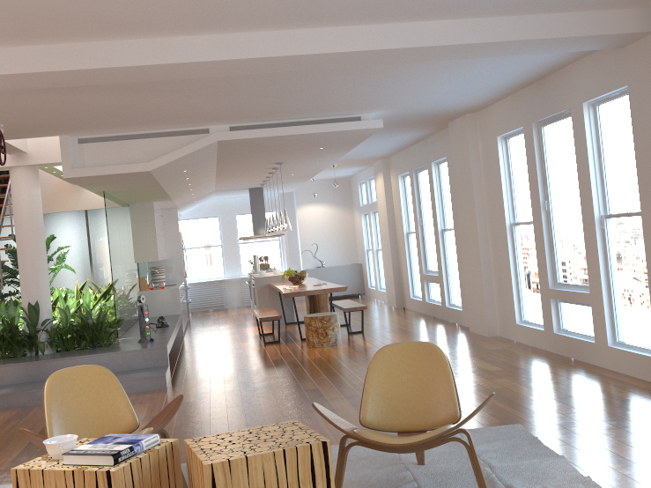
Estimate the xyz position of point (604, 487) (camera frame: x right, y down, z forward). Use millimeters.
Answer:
(1400, 1220, 3953)

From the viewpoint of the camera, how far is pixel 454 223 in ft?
35.0

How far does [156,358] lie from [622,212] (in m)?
5.06

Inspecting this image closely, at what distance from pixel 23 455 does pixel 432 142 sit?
289 inches

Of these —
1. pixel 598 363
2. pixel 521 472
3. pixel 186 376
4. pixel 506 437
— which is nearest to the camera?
pixel 521 472

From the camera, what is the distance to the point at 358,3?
476 cm

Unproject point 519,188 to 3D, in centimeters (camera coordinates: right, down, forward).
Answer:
(215, -61, 866)

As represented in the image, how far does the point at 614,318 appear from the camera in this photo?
6.78m

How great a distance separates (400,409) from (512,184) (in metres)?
5.02

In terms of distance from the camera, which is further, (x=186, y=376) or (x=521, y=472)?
(x=186, y=376)

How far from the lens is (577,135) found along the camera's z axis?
695 centimetres

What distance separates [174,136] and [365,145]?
4049mm

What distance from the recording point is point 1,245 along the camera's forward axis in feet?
43.2

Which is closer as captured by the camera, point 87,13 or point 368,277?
point 87,13

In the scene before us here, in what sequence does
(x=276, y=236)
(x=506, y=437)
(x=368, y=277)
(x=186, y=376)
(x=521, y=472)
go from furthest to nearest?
(x=368, y=277) → (x=276, y=236) → (x=186, y=376) → (x=506, y=437) → (x=521, y=472)

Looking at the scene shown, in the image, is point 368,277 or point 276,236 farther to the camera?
point 368,277

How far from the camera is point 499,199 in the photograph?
8.95 meters

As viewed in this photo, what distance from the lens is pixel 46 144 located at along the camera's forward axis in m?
9.07

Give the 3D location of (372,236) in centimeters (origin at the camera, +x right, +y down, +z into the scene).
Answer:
(97, -16, 1620)

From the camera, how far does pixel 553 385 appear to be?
643 centimetres

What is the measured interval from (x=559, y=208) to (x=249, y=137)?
3.26 m

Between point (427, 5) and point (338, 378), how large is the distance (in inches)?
157

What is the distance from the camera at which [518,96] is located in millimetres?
8137
